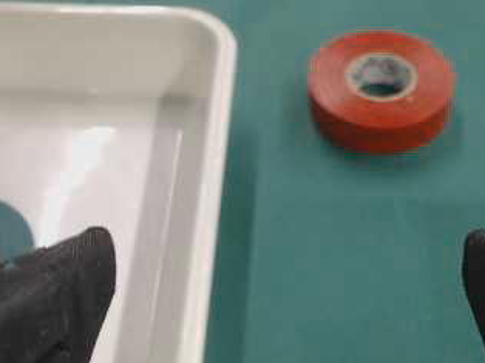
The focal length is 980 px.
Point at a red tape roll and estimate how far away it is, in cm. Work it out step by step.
Position in the image: (382, 85)
Edges: (309, 91), (453, 91)
Size in pixels = 453 - 309 = 144 px
Real size ≈ 7.3 cm
Depth = focal length × real size / size in pixels = 980 × 7.3 / 144 = 49.7 cm
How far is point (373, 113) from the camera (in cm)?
48.7
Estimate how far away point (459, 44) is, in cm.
55.0
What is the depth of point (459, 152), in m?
0.496
